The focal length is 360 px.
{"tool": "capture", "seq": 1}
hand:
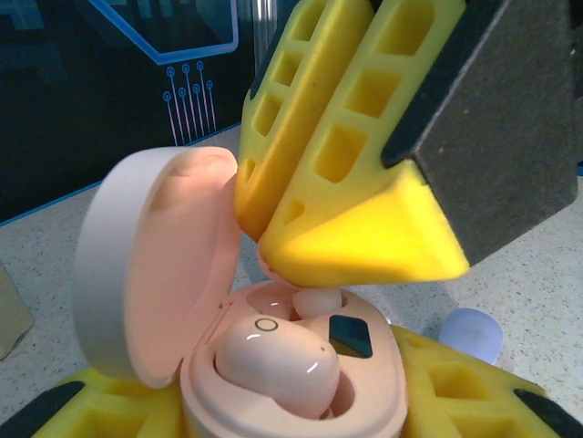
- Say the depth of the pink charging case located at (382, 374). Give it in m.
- Maybe 0.060 metres.
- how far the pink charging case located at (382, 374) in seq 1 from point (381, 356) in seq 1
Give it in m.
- About 0.005 metres, straight-line.
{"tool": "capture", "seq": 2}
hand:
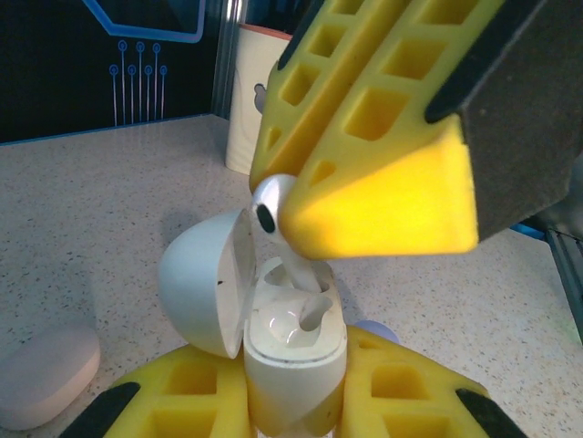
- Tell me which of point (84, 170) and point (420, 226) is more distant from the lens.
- Point (84, 170) is further.
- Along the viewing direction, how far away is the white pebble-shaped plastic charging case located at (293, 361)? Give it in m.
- It's about 0.060 metres away.
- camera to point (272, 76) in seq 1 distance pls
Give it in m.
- It's 0.088 metres away.
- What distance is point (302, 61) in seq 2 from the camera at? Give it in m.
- Maybe 0.086 metres.
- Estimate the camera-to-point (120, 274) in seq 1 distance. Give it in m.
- 0.043 metres, roughly.
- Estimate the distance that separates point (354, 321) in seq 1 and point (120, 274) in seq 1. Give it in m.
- That's roughly 0.050 metres.
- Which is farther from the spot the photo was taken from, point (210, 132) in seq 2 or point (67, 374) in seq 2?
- My answer is point (210, 132) in seq 2.
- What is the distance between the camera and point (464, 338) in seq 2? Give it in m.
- Looks like 0.326 metres.
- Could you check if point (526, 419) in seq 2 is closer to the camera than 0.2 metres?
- no
